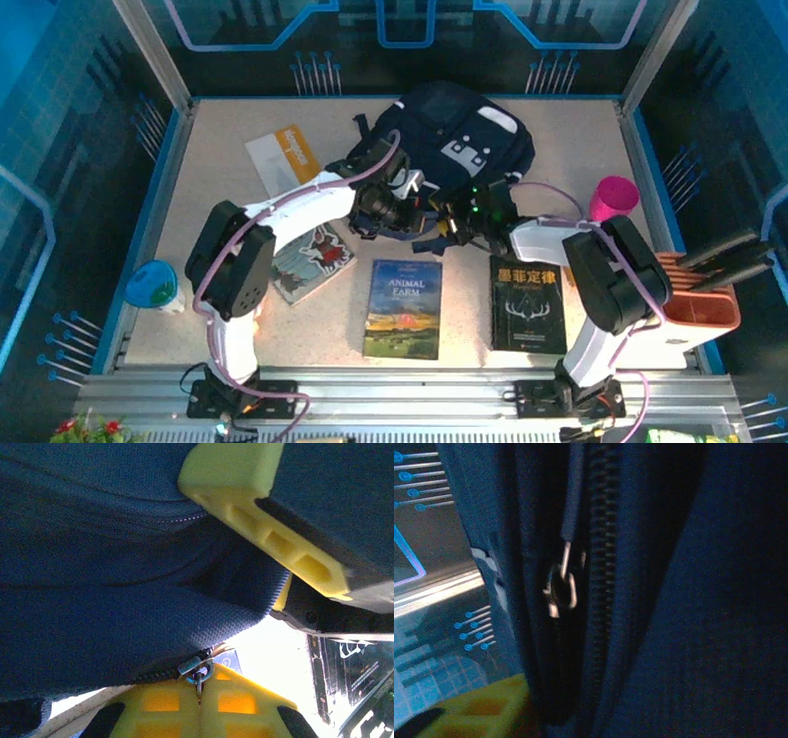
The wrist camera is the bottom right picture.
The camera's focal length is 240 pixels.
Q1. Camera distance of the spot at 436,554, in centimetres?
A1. The camera sees the spot at 436,554 at a depth of 59.7 cm.

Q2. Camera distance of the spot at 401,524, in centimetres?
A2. The camera sees the spot at 401,524 at a depth of 47.2 cm.

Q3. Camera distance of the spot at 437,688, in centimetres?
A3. The camera sees the spot at 437,688 at a depth of 62.8 cm.

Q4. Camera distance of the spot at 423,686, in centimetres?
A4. The camera sees the spot at 423,686 at a depth of 62.2 cm.

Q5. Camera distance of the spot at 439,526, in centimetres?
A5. The camera sees the spot at 439,526 at a depth of 52.4 cm.

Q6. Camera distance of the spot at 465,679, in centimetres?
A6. The camera sees the spot at 465,679 at a depth of 65.6 cm.

